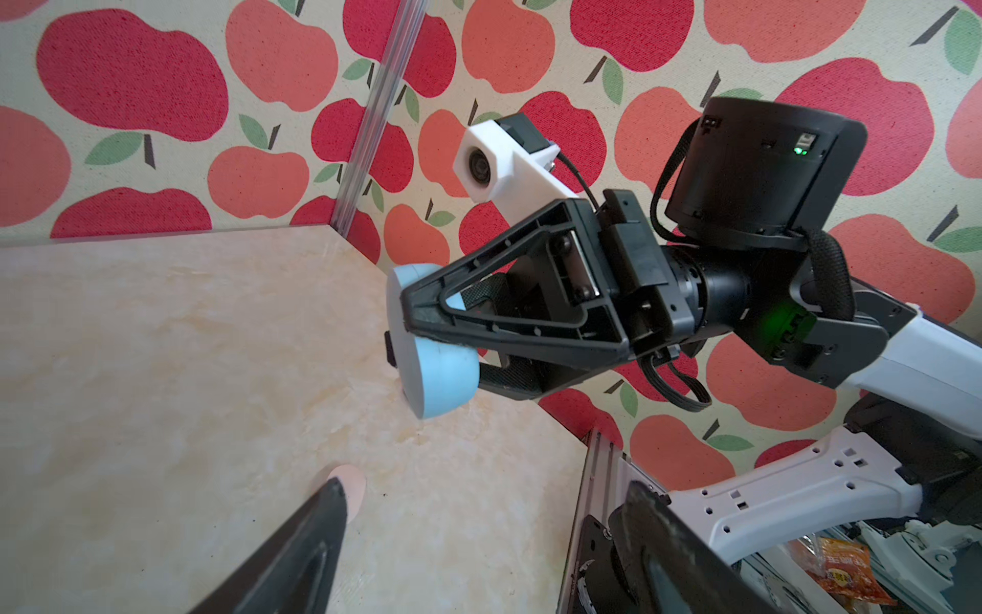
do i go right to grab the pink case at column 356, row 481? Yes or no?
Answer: no
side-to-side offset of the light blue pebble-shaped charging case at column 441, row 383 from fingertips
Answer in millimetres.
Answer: left by 17
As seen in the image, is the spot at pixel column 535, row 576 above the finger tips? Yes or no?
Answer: no
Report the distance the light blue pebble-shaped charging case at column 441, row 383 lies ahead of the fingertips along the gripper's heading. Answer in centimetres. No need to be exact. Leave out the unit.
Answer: 4
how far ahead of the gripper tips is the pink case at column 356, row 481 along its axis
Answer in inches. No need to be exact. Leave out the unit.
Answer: 7
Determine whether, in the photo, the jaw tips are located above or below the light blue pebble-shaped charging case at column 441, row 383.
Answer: below
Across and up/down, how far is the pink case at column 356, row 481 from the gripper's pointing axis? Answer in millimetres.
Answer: left by 133, down by 230
